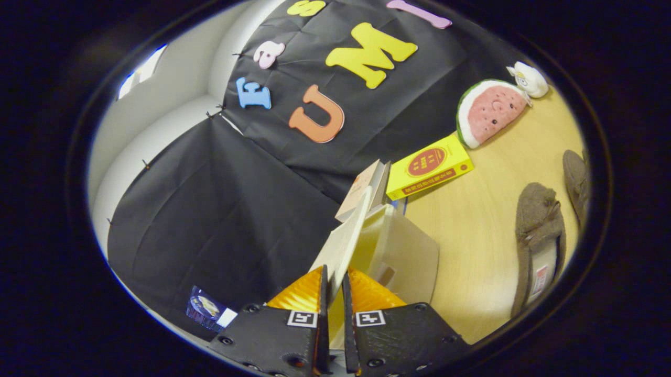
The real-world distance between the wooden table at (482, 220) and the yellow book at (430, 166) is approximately 24 cm.
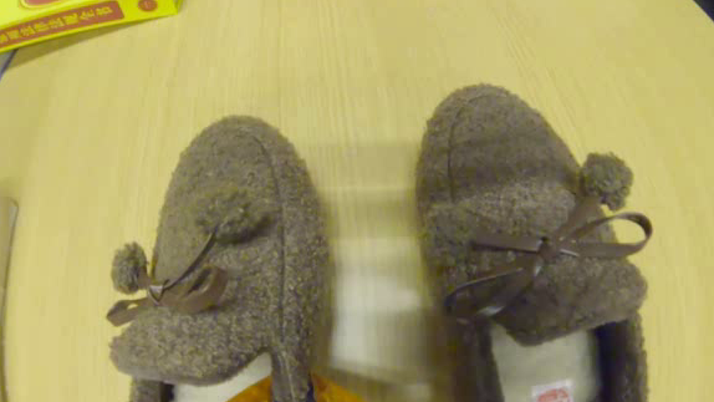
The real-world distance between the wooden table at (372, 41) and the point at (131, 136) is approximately 19 cm.
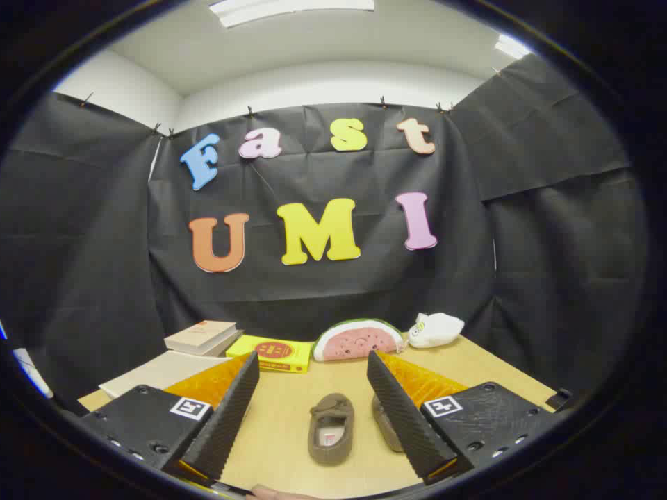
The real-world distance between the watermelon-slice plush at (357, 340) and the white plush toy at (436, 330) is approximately 26 cm.
